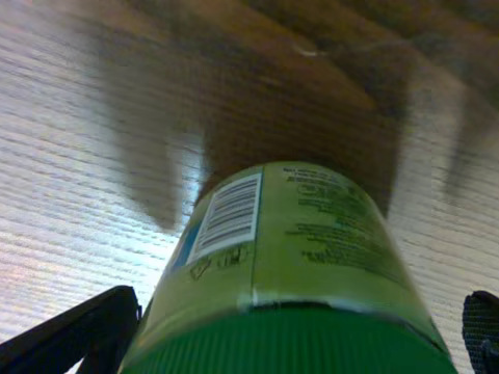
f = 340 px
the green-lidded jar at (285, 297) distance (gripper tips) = 4.1cm
